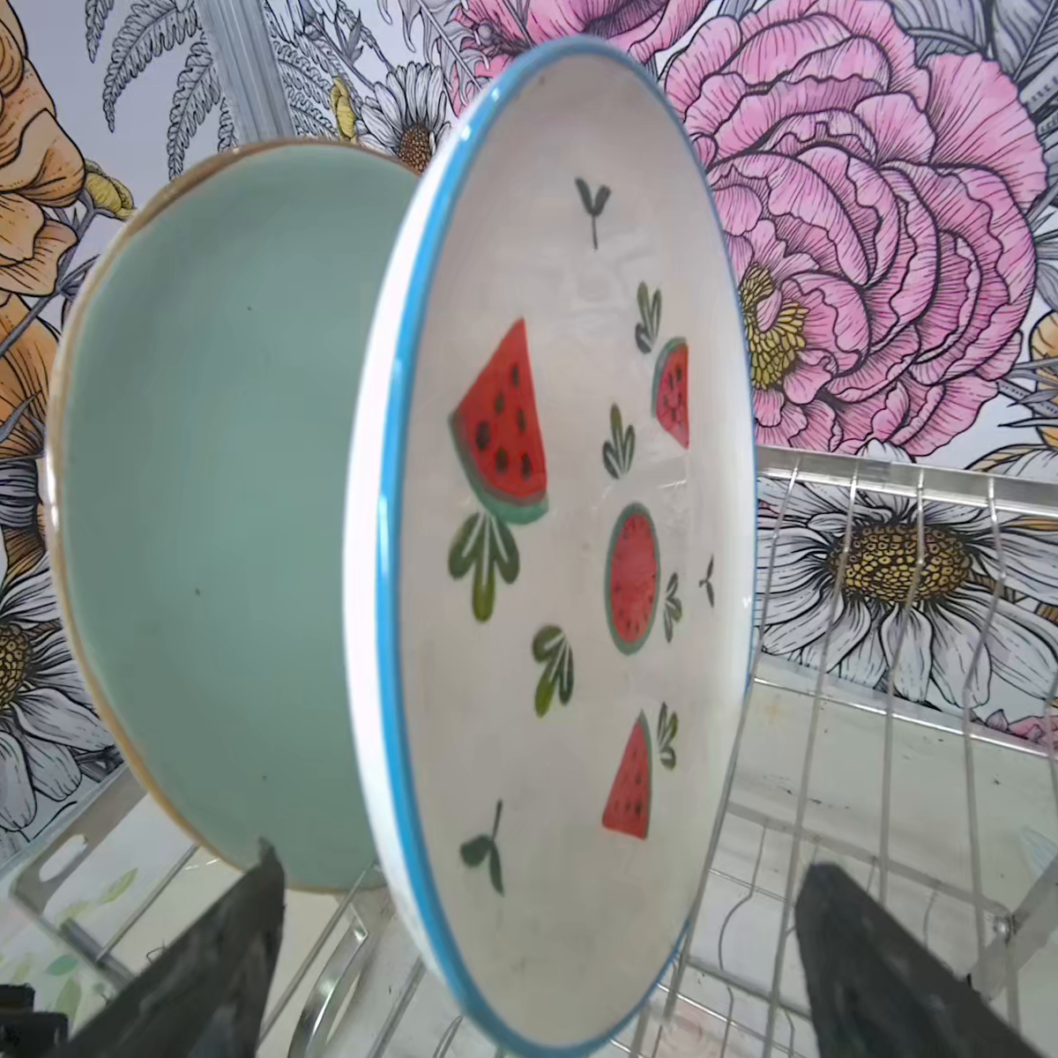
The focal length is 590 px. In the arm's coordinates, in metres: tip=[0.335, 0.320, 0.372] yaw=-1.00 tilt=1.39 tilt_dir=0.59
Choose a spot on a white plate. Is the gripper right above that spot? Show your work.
White plate: at (562, 551)
Spot straight below the gripper: (549, 981)
Offset right in the image ≈ 0.008 m
Offset up in the image ≈ 0.061 m
Image right, in the arm's axes = (cos(yaw), sin(yaw)) = (cos(-1.00), sin(-1.00)) = (0.540, -0.841)
Image up, in the arm's axes = (-sin(yaw), cos(yaw)) = (0.841, 0.540)
Move = offset right × image right + offset up × image up = 0.008 × (0.540, -0.841) + 0.061 × (0.841, 0.540) = (0.056, 0.026) m
Goal = tip + move = (0.335, 0.320) + (0.056, 0.026) = (0.391, 0.346) m
Distance to move = √(0.056² + 0.026²) = 0.062 m
Lined up (within 0.02 m)? 0.062 ≥ 0.02, so no
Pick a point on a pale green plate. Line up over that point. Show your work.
Pale green plate: at (224, 514)
Spot straight below the gripper: (549, 981)
Offset right in the image ≈ -0.068 m
Offset up in the image ≈ 0.071 m
Image right, in the arm's axes = (cos(yaw), sin(yaw)) = (cos(-1.00), sin(-1.00)) = (0.540, -0.841)
Image up, in the arm's axes = (-sin(yaw), cos(yaw)) = (0.841, 0.540)
Move = offset right × image right + offset up × image up = -0.068 × (0.540, -0.841) + 0.071 × (0.841, 0.540) = (0.023, 0.096) m
Goal = tip + move = (0.335, 0.320) + (0.023, 0.096) = (0.358, 0.416) m
Distance to move = √(0.023² + 0.096²) = 0.099 m
Lined up before moving (within 0.02 m)? 0.099 ≥ 0.02, so no
